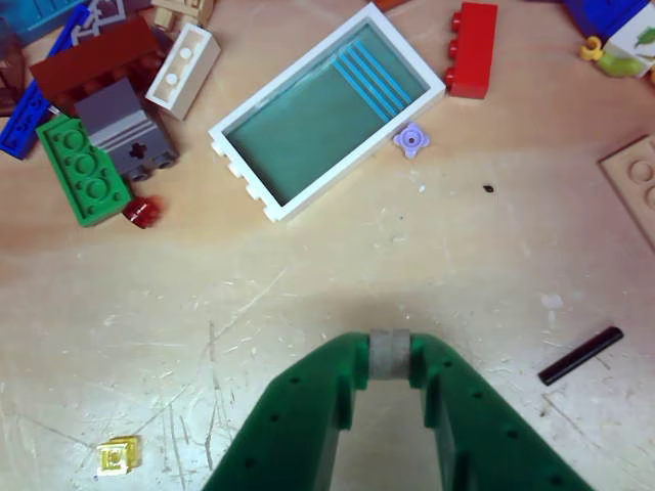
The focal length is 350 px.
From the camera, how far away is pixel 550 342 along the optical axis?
145 millimetres

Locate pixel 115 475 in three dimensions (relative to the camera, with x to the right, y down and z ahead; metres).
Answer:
(-0.089, 0.095, 0.149)

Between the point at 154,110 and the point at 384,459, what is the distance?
0.180m

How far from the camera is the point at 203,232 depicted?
158 millimetres

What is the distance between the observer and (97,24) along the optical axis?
6.13 inches

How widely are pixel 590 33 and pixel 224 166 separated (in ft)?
0.557

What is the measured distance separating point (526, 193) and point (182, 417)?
0.572 feet

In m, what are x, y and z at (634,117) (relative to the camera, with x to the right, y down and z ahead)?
(0.134, -0.058, 0.152)

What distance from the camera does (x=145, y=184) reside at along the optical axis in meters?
0.161

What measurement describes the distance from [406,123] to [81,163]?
0.142 metres

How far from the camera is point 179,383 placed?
0.501ft

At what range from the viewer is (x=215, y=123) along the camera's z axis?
0.533 ft

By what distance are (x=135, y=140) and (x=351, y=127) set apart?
0.091m

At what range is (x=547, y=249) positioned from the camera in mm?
149

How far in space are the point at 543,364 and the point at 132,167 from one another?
7.36 inches

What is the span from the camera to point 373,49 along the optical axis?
159 mm

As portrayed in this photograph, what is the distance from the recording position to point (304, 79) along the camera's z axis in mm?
160

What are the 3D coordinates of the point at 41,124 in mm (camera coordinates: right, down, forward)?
(-128, -57, 159)
